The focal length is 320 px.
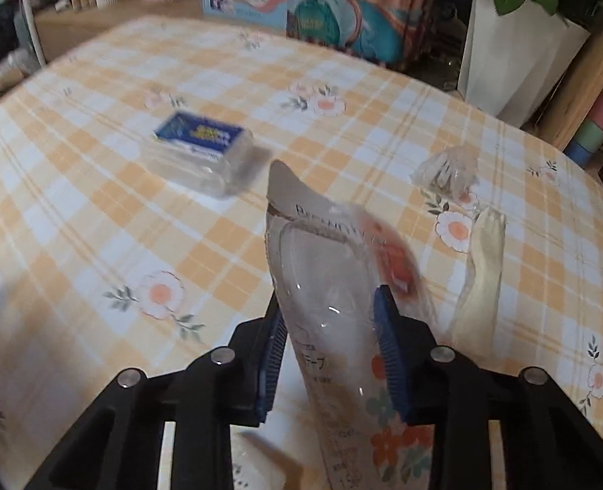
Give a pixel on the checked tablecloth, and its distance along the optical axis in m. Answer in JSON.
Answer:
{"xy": [75, 219], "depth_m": 0.197}

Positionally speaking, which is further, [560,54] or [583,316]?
[560,54]

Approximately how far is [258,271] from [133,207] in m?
0.108

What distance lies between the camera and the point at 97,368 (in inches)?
5.73

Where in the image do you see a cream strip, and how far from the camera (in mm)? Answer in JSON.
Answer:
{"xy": [483, 270], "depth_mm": 181}

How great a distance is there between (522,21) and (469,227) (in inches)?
10.28

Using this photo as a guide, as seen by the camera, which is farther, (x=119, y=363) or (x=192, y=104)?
(x=192, y=104)

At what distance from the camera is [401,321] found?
0.096m

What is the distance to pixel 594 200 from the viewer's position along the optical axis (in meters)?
0.256

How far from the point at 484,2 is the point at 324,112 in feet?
0.835

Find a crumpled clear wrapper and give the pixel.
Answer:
(447, 168)

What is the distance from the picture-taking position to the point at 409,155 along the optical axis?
0.846 ft

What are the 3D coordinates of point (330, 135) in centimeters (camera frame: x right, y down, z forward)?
(2.4, -9.5, 26.3)

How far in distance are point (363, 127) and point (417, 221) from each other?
111 millimetres

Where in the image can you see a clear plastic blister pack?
(326, 260)

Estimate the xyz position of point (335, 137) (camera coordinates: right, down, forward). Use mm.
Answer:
(29, -93, 262)

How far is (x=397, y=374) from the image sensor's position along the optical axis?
0.080 m

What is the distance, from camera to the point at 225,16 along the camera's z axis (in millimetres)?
512

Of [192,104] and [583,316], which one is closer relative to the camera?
[583,316]

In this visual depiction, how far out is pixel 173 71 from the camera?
0.319m

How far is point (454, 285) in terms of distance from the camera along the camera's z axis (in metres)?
0.190
